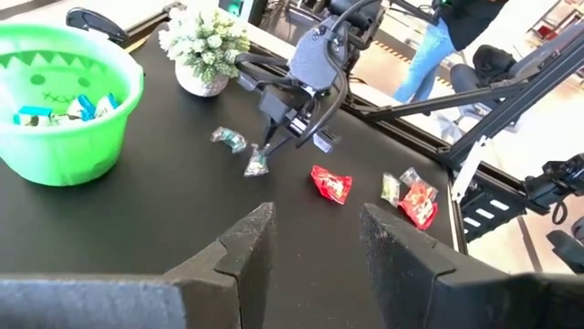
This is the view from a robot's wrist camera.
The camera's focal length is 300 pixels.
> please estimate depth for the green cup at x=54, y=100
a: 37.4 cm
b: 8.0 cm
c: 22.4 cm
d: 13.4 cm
a
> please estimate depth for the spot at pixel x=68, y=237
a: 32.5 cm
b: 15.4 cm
a
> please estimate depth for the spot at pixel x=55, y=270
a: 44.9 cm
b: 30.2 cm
b
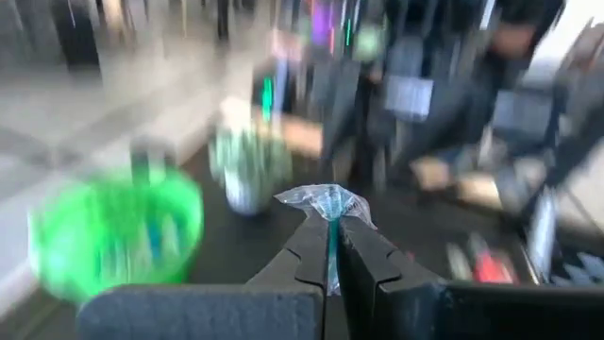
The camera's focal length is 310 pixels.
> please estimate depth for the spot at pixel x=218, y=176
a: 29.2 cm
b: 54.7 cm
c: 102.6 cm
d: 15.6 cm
b
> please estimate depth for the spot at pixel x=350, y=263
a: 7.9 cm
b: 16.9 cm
a
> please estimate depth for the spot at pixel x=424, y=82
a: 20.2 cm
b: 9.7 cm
a
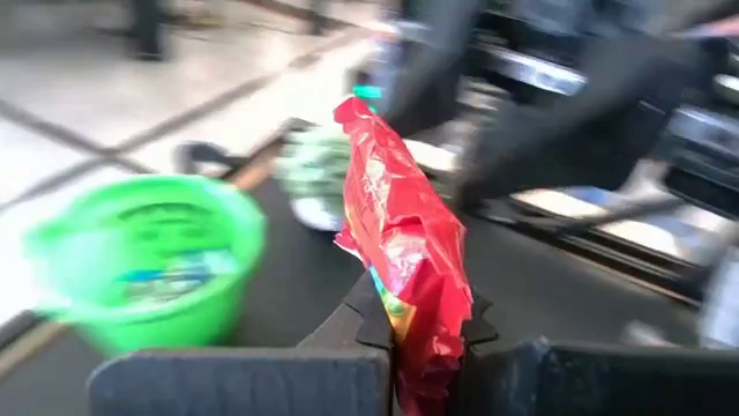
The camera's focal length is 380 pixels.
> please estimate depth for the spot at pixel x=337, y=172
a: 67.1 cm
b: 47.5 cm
b
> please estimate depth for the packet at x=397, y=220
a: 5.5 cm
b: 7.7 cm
b
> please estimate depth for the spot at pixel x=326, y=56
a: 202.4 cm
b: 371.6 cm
b
